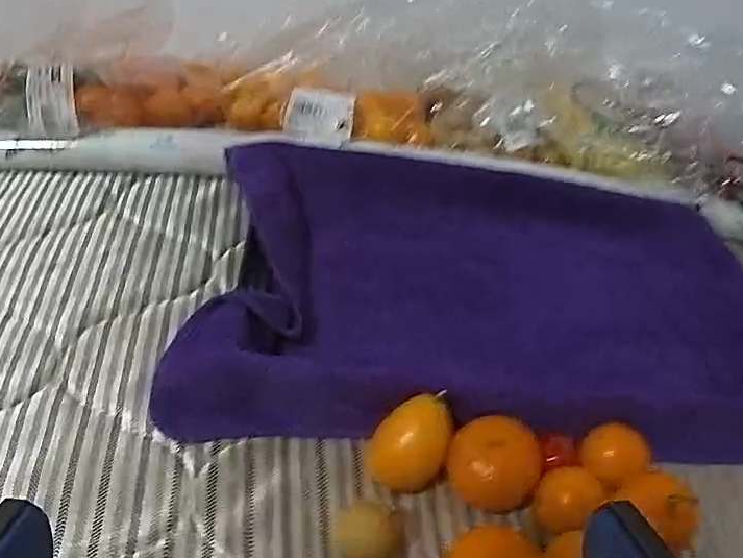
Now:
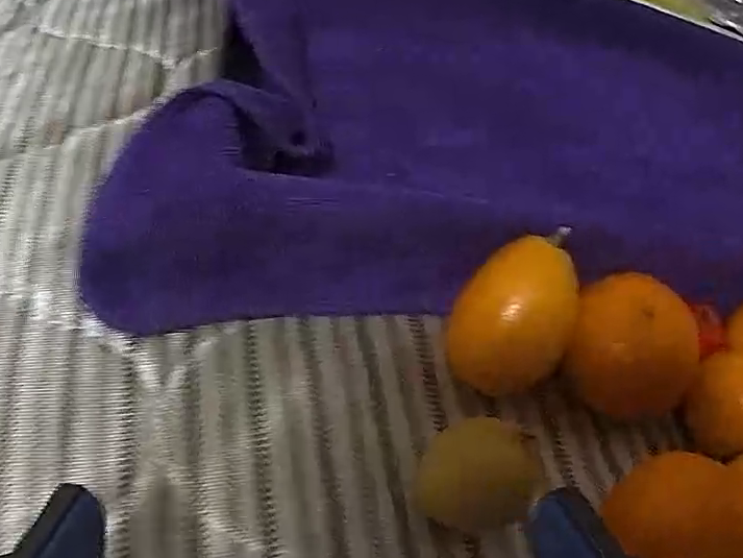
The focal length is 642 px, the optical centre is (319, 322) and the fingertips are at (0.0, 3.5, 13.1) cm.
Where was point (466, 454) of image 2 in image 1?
[355, 523]
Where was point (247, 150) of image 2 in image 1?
[253, 337]
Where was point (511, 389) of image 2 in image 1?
[407, 485]
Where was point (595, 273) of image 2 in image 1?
[470, 416]
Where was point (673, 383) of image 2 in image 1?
[518, 486]
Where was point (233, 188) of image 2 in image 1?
[241, 363]
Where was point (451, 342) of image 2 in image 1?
[371, 456]
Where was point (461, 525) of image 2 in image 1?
out of view
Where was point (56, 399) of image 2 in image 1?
[134, 476]
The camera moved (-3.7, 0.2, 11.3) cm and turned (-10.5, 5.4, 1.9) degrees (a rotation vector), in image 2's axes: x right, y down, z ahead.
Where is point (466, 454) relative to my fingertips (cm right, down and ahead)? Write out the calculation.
Same point in image 1: (355, 523)
Lens distortion: small
Corrected for the turn = (355, 523) rotated by (10.5, -5.4, -1.9) degrees = (299, 399)
Parallax in x = 299 - 466 = -167 px
Pixels from centre = 299 - 319 = -20 px
Depth = (focal length · move right - pixels from centre · move ahead) / parallax = (642 · (-3.7) - (-20) · 11.3) / (-167) = (-2375.4 - (-226)) / (-167) = -2149.4 / (-167) = 12.9 cm
Right of the camera = (x - centre x) · depth / focal length = (466 - 319) · 12.9 / 642 = 3.0 cm
Down from the camera = (y - centre y) · depth / focal length = (454 - 322) · 12.9 / 642 = 2.7 cm
Offset = (right, down, depth) - fingertips = (3.0, 2.7, 12.9) - (0.0, 3.5, 13.1) = (3.0, -0.8, -0.2) cm
If I closed now, would that point be between the fingertips? maybe
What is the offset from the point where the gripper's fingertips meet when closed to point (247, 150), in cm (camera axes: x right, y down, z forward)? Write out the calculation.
Same point in image 1: (253, 337)
Lens distortion: too large to triangulate
Estimated depth ≈ 16.9 cm
Right of the camera ≈ -2.0 cm
Down from the camera ≈ -4.7 cm
Offset = (right, down, depth) - fingertips = (-2.0, -4.7, 16.9) - (0.0, 3.5, 13.1) = (-2.0, -8.2, 3.8) cm
If I closed now, would that point be between the fingertips? no
